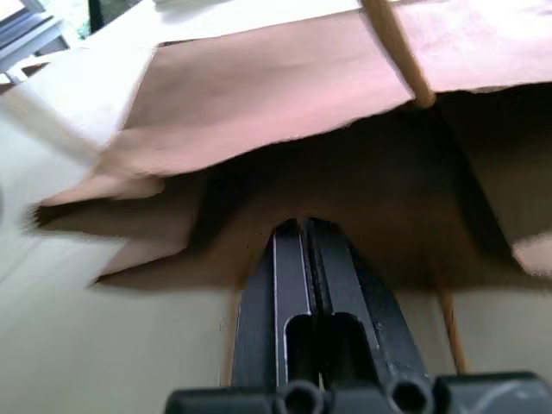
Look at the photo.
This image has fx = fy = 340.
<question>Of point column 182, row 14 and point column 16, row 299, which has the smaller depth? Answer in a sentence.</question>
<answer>Of point column 182, row 14 and point column 16, row 299, nearest the camera position is point column 16, row 299.</answer>
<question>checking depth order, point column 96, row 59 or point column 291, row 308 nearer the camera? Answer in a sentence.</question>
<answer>For point column 96, row 59 versus point column 291, row 308, closer to the camera is point column 291, row 308.</answer>
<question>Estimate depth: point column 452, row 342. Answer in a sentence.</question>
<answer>Point column 452, row 342 appears at a camera distance of 96mm.</answer>
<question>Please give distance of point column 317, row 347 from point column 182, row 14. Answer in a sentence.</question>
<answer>In the real scene, point column 317, row 347 and point column 182, row 14 are separated by 537mm, point to point.</answer>
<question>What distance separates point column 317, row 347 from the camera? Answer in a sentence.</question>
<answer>The distance from the camera to point column 317, row 347 is 61mm.</answer>
